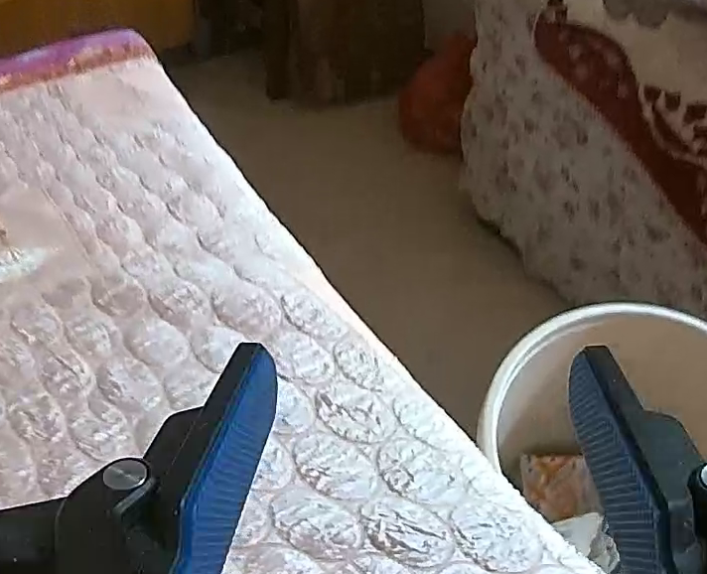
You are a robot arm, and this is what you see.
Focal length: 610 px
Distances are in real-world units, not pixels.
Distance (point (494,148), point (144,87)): 601 mm
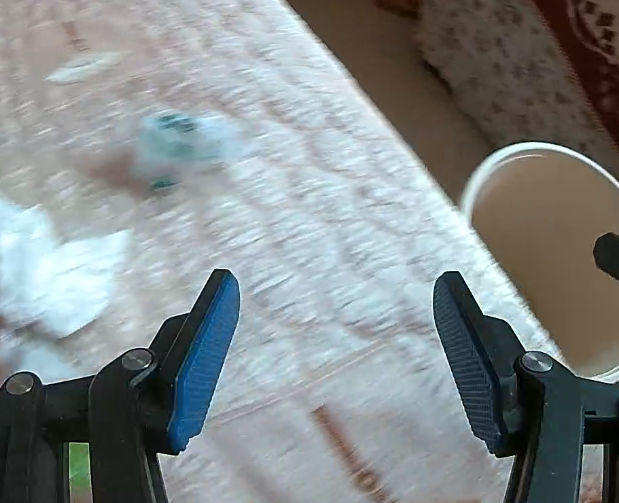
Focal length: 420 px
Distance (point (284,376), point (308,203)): 97 mm
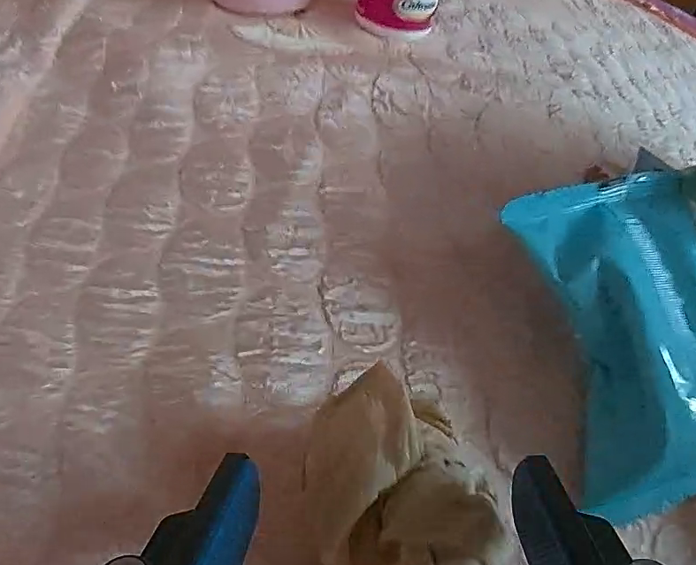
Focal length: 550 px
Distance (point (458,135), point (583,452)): 159 mm
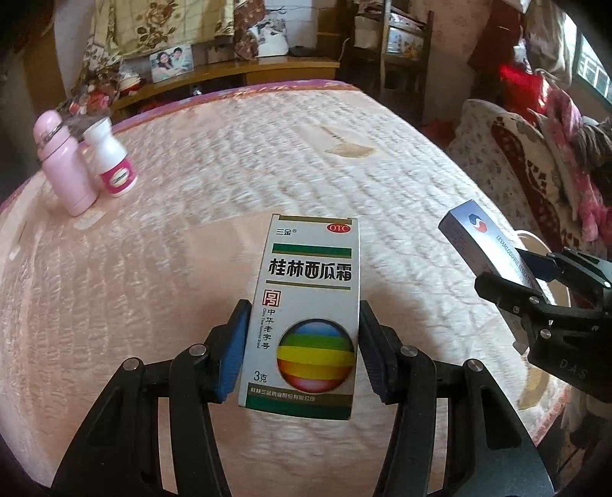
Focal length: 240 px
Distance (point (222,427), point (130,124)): 641 mm
